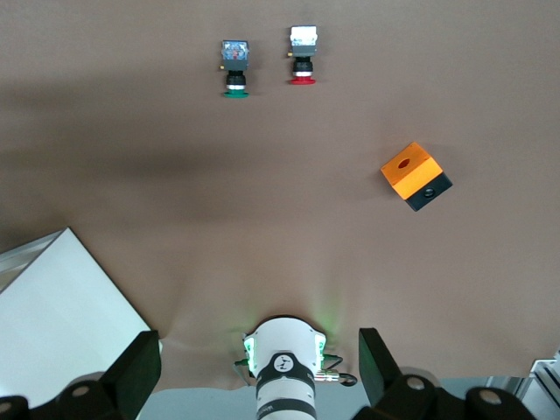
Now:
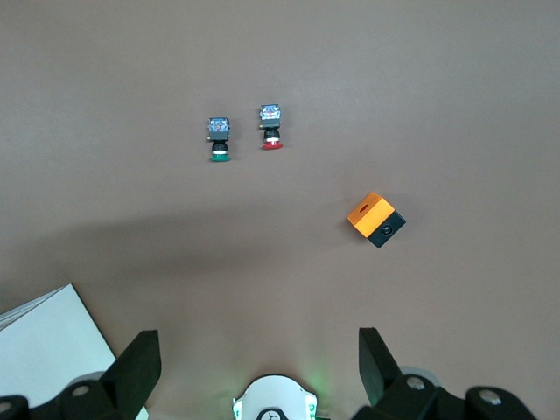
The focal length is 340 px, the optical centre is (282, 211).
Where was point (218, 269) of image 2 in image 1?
[231, 218]
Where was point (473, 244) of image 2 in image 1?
[515, 204]
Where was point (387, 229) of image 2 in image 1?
[428, 192]
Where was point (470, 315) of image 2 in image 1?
[491, 271]
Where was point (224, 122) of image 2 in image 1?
[242, 46]
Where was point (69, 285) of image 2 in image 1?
[67, 230]
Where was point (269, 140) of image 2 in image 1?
[299, 74]
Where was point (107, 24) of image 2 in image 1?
out of view
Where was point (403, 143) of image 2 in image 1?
[464, 85]
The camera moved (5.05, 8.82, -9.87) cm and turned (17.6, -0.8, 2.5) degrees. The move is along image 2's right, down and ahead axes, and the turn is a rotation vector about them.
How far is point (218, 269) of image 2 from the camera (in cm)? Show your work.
Same point in image 1: (231, 218)
Lens distortion: small
Without the rotation = (231, 218) rotated by (-17.6, 0.8, -2.5) degrees = (236, 329)
Disparity in y = 329 − 269 = 60 px
Pixels from centre = 329 − 211 = 118 px
Depth = (focal length × move down − pixels from centre × move ahead) / disparity = (340 × 8.82 − 118 × (-9.87)) / 60 = (2998.8 − (-1164.66)) / 60 = 4163.46 / 60 = 69.4 cm
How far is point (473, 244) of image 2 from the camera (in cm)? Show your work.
Same point in image 1: (515, 204)
Lens distortion: small
Without the rotation = (515, 204) rotated by (-17.6, 0.8, -2.5) degrees = (533, 301)
Disparity in x = 533 − 473 = 60 px
Pixels from centre = 533 − 282 = 251 px
Depth = (focal length × move right − pixels from centre × move ahead) / disparity = (340 × 5.05 − 251 × (-9.87)) / 60 = (1717 − (-2477.37)) / 60 = 4194.37 / 60 = 69.9 cm
